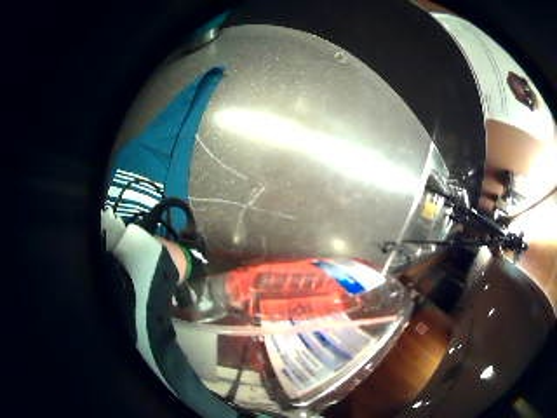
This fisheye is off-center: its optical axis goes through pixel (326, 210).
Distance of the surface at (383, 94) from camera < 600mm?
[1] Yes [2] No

[1]

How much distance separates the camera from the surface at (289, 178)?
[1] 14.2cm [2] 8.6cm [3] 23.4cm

[3]

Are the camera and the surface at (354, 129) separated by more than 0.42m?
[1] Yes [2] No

[2]

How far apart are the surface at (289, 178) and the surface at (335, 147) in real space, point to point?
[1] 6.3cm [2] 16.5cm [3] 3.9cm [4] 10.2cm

[4]

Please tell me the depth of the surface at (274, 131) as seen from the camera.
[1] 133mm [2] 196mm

[2]

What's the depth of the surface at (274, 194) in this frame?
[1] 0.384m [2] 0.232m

[2]

